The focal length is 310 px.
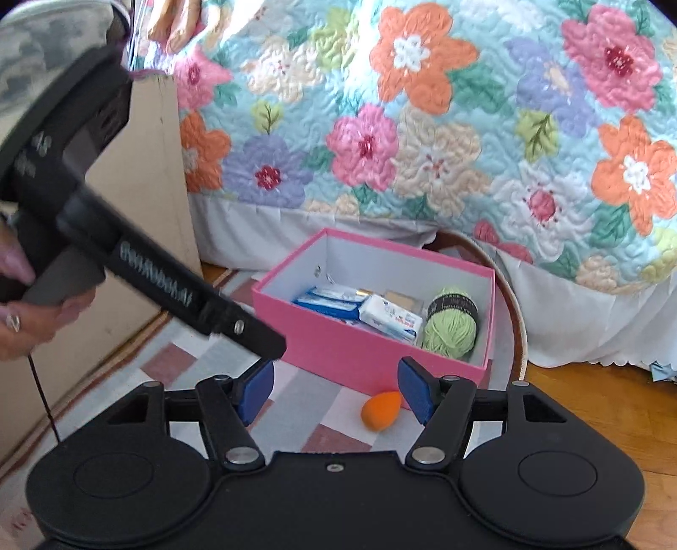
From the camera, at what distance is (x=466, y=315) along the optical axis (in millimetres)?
389

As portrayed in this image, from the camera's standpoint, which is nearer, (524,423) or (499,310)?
(524,423)

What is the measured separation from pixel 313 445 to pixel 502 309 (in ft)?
1.074

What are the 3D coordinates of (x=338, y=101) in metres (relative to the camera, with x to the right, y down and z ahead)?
(0.008, -0.334, 0.474)

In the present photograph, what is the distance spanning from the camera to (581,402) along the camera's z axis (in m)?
0.354

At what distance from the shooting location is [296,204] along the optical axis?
548mm

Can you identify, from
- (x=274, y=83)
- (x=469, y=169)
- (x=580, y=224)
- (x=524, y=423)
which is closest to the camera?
(x=524, y=423)

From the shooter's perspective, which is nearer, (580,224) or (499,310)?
(580,224)

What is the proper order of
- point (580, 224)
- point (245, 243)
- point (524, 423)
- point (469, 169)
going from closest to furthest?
point (524, 423)
point (580, 224)
point (469, 169)
point (245, 243)

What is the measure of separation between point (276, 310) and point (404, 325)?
162mm

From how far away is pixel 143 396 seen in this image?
0.077 metres

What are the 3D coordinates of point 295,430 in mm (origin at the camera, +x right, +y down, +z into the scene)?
(-43, 154, 337)

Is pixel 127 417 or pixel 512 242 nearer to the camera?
pixel 127 417

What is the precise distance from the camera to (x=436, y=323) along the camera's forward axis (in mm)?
394

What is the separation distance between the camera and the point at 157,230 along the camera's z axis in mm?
441

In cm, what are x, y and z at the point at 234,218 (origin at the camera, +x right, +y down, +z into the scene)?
(-18.3, -14.1, 55.5)

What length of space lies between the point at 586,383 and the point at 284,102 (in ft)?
2.267

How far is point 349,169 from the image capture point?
0.513 meters

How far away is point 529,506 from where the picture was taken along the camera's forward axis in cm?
3.7

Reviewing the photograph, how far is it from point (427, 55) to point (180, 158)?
398 millimetres

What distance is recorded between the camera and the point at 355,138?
485mm

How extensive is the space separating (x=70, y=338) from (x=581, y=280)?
2.332ft

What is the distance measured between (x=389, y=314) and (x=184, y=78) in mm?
553
